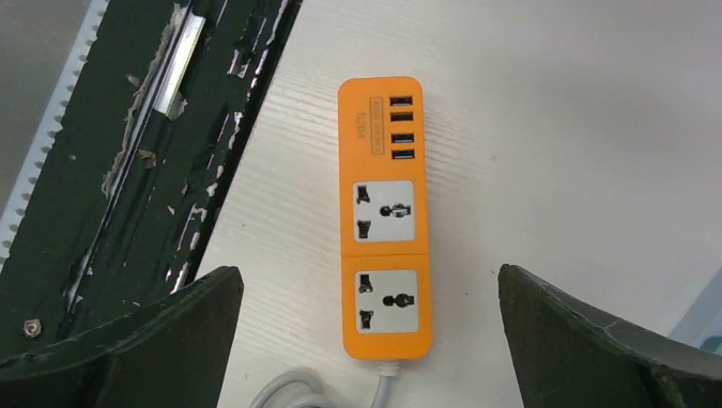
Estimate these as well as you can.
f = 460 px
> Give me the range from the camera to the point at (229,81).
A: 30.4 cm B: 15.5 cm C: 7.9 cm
A
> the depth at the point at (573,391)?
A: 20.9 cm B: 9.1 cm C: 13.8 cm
B
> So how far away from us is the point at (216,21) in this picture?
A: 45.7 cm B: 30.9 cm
B
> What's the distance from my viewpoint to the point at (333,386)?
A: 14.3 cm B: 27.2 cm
B
